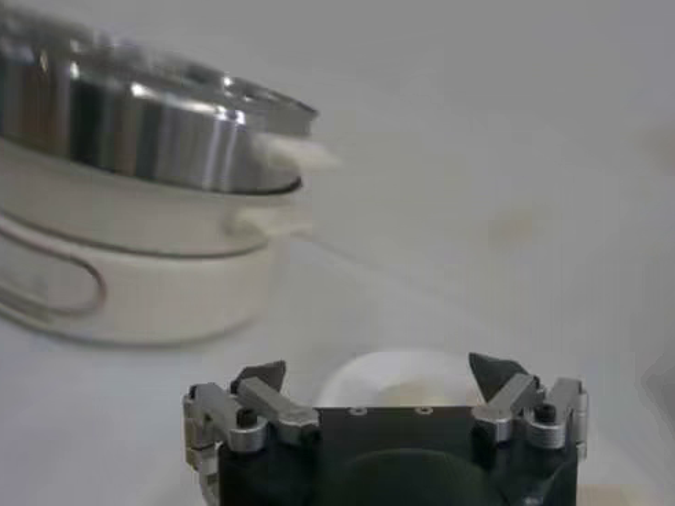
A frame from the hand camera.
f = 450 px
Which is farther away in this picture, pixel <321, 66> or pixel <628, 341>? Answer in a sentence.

As for pixel <321, 66> and pixel <628, 341>, the farther away is pixel <321, 66>.

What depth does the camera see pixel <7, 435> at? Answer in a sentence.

Pixel <7, 435> lies at roughly 0.262 m from the camera.

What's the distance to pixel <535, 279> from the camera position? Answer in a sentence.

From the lens, pixel <535, 279> is about 0.630 m away.

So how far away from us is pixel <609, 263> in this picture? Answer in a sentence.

The depth at pixel <609, 263> is 0.595 m.

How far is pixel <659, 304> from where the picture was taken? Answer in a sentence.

The distance between the lens and pixel <659, 304> is 0.585 m.

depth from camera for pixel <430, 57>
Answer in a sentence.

The z-distance from the camera to pixel <430, 57> is 0.640 m.

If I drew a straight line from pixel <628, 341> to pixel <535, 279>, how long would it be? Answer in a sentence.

The real-world distance between pixel <628, 341> and pixel <535, 279> is approximately 0.152 m.

